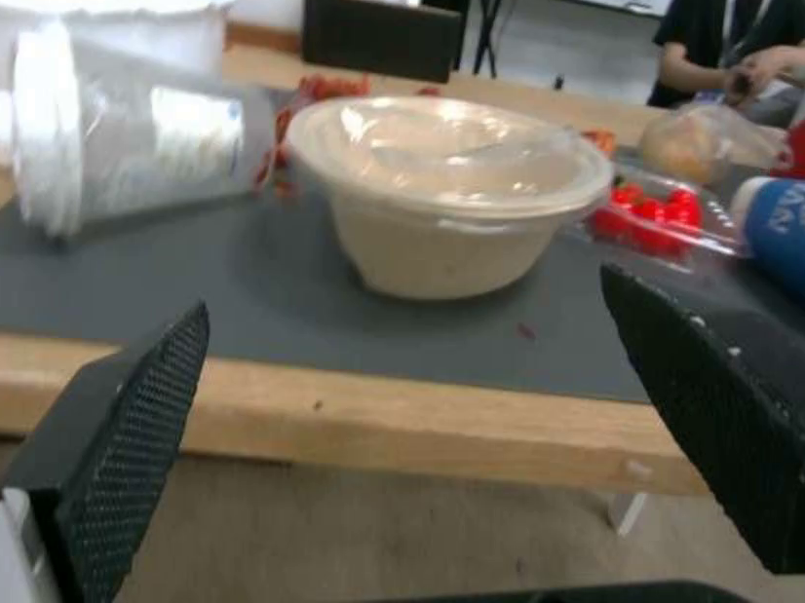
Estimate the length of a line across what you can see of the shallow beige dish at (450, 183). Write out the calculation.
True span: about 13.1 cm
Edges: (448, 100), (453, 297)
Span in pixels = sqrt((453 - 448)^2 + (297 - 100)^2) = 197 px
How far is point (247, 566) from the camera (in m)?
0.979
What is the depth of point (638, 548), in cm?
112.4
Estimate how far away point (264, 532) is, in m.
1.034
